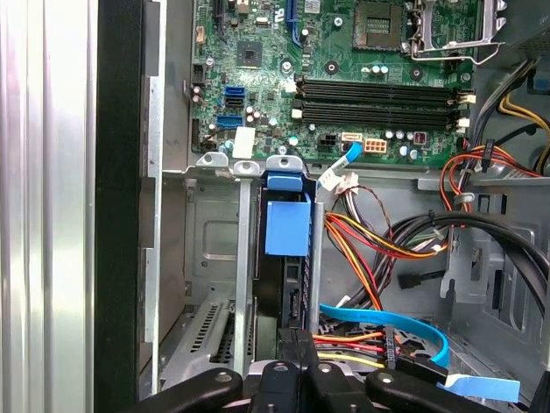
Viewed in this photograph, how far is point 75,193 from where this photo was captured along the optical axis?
32.3cm

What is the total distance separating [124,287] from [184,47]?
204mm

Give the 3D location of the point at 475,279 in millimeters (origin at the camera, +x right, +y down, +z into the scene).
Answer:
(159, 57, 271)

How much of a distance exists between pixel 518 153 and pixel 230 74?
27.2cm

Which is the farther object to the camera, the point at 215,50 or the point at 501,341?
the point at 215,50

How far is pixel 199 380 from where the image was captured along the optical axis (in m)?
0.102

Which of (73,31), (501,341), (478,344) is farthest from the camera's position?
(73,31)

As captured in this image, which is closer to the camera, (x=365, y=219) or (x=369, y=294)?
(x=369, y=294)

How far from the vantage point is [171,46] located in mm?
244

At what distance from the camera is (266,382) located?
0.102 metres

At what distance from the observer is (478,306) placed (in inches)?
10.98

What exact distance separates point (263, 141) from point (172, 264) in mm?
128

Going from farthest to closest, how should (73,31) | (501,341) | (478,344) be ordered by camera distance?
1. (73,31)
2. (478,344)
3. (501,341)

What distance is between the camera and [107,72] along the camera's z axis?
0.476 ft

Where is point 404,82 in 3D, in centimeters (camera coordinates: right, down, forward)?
(11.3, -10.8, 30.2)

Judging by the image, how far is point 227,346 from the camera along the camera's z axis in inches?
9.06

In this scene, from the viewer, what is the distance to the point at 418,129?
0.992 ft

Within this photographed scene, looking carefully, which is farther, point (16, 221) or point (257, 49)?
point (16, 221)

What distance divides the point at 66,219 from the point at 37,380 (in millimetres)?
160

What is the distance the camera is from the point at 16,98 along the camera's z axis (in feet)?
1.035

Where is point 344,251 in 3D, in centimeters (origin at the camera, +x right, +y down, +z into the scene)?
(5.1, 3.3, 25.6)

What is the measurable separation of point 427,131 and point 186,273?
0.253 m

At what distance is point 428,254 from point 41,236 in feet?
1.126
